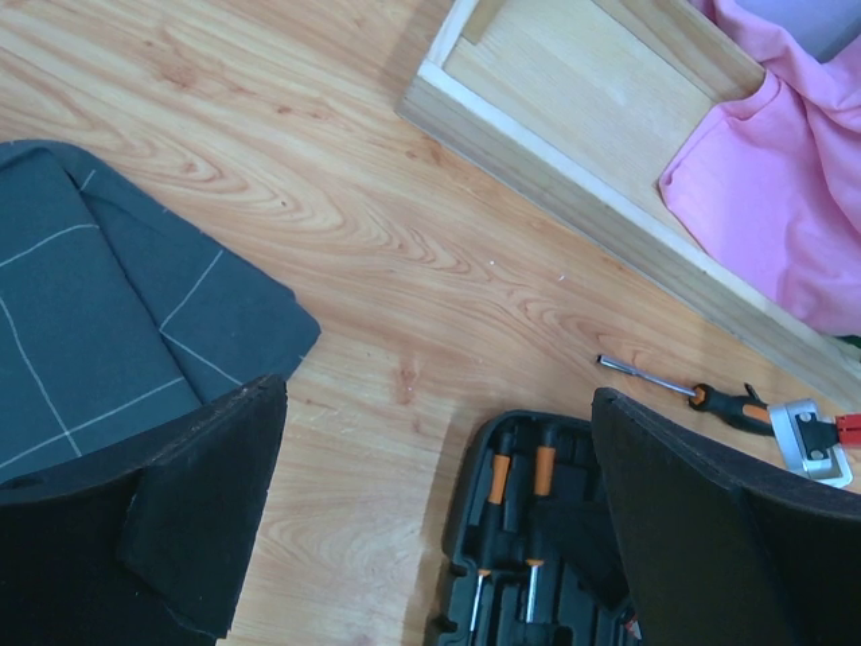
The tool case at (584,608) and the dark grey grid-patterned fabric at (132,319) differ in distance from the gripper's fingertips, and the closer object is the dark grey grid-patterned fabric.
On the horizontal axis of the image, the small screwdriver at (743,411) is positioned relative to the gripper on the right.
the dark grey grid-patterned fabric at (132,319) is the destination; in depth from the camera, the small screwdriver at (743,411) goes closer
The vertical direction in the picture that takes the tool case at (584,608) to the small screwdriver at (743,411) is up.
